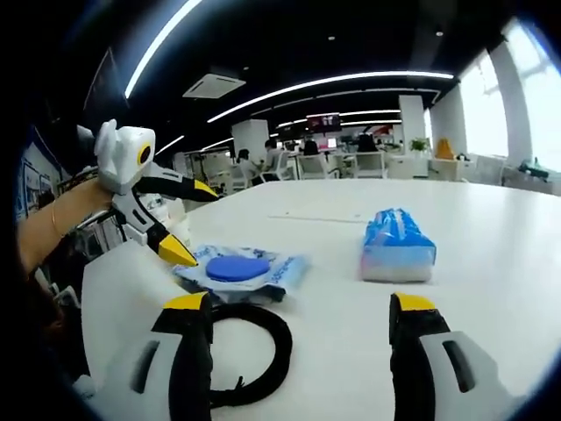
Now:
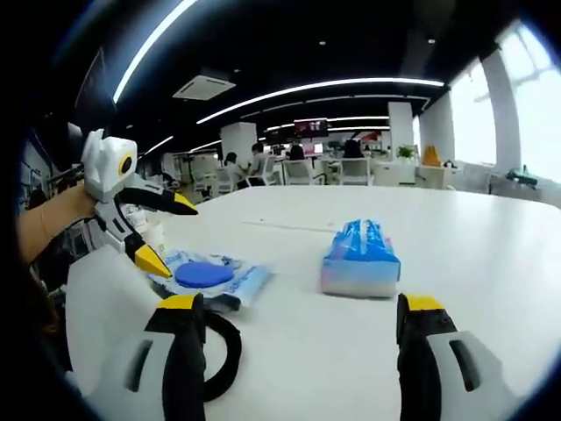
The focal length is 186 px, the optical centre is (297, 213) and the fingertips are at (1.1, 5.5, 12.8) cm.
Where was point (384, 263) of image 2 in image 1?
[422, 248]
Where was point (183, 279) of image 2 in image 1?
[216, 273]
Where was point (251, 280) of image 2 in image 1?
[291, 270]
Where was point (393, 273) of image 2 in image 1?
[429, 257]
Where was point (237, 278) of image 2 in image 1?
[275, 269]
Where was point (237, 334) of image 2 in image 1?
[285, 326]
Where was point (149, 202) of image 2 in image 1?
[168, 191]
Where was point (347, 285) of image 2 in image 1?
[387, 271]
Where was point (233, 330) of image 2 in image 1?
[280, 321]
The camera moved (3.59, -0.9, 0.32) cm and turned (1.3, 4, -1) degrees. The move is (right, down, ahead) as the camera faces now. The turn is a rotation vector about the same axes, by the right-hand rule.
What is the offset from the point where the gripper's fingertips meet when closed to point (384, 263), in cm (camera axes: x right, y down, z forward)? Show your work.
In image 1: (422, 248)
Lens distortion: too large to triangulate
Estimated depth ≈ 19.3 cm
Right of the camera ≈ 10.1 cm
Down from the camera ≈ 5.7 cm
From the fingertips = (right, down, depth) - fingertips = (10.1, 5.7, 19.3) - (1.1, 5.5, 12.8) = (9.0, 0.2, 6.5) cm
Between the fingers? no
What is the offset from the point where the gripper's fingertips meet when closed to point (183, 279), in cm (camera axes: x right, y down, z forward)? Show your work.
In image 1: (216, 273)
Lens distortion: too large to triangulate
Estimated depth ≈ 22.4 cm
Right of the camera ≈ -16.8 cm
Down from the camera ≈ 9.7 cm
From the fingertips = (right, down, depth) - fingertips = (-16.8, 9.7, 22.4) - (1.1, 5.5, 12.8) = (-17.9, 4.2, 9.6) cm
Between the fingers? no
